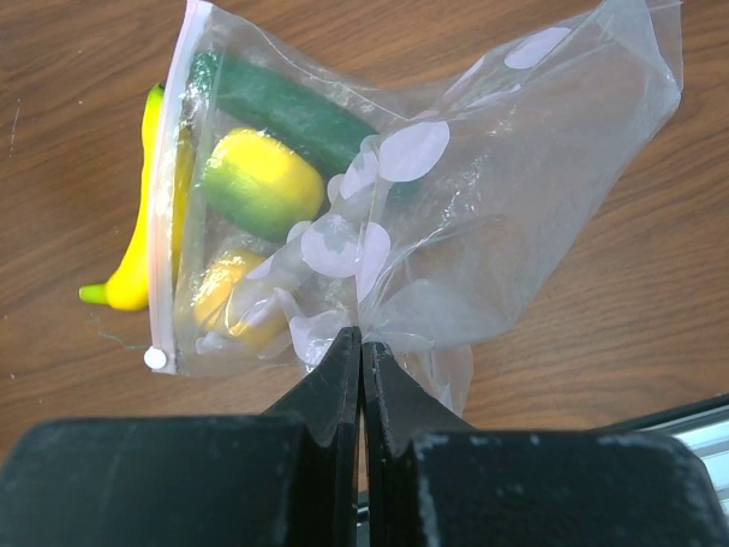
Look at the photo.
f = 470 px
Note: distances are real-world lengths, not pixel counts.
> What's the spatial distance between pixel x=142, y=342 and pixel x=643, y=494? Tell me briefly.
Pixel x=142, y=342 and pixel x=643, y=494 sit about 37.1 cm from each other.
> What's the spatial distance between pixel x=701, y=158 and pixel x=228, y=117? Tell me briefly.
Pixel x=701, y=158 and pixel x=228, y=117 sit about 29.8 cm from each other.
> What's the spatial distance between pixel x=5, y=176 and pixel x=316, y=66? Tell me briefly.
Pixel x=5, y=176 and pixel x=316, y=66 sit about 25.5 cm from each other.
> If you measured from the camera, would pixel x=142, y=342 or pixel x=701, y=158 be closer? Use a full sentence.
Between pixel x=142, y=342 and pixel x=701, y=158, the one closer to the camera is pixel x=701, y=158.
> How far does pixel x=228, y=117 lie from the point of view of this shot? Tell me briefly.
The z-distance from the camera to pixel x=228, y=117 is 29.1 cm.
> So which is further, pixel x=280, y=153 or pixel x=5, y=176? Use a full sentence.
Looking at pixel x=280, y=153 and pixel x=5, y=176, the one further back is pixel x=5, y=176.
